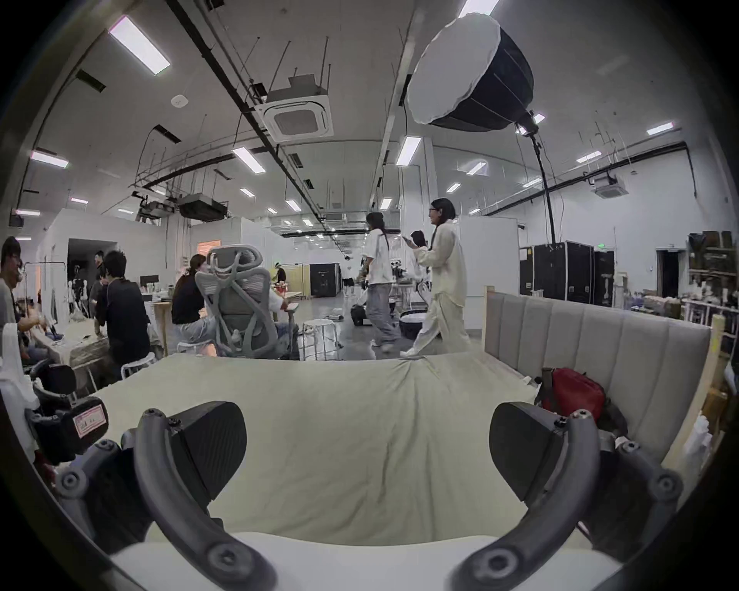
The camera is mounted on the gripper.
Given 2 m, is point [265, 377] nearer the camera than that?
Yes.

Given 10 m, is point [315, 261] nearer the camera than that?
Yes.

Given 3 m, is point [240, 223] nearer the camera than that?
No.

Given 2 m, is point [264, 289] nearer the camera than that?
Yes.

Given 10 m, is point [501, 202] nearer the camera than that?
Yes.

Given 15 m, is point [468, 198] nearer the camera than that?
Yes.

